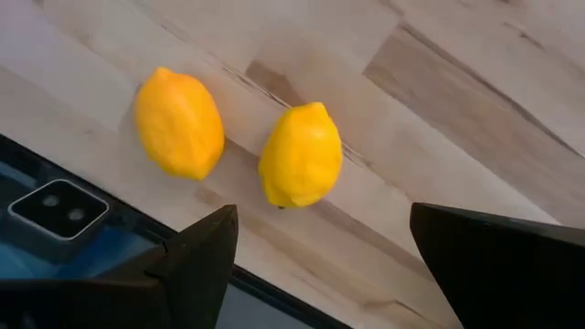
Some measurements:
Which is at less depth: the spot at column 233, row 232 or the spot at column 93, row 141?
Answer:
The spot at column 233, row 232
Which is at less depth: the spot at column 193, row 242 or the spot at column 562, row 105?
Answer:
The spot at column 193, row 242
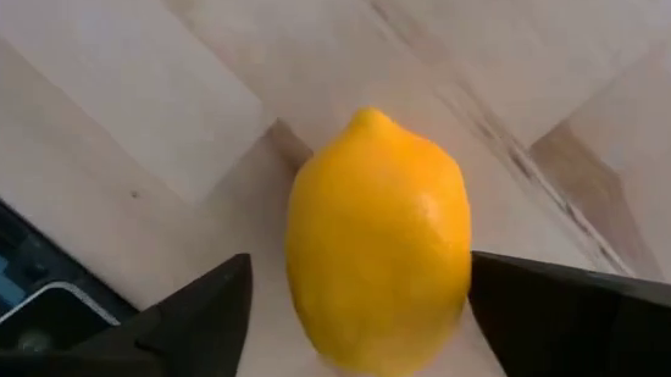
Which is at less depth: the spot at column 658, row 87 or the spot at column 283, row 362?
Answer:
The spot at column 658, row 87
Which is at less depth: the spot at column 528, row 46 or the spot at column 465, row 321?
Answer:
The spot at column 528, row 46
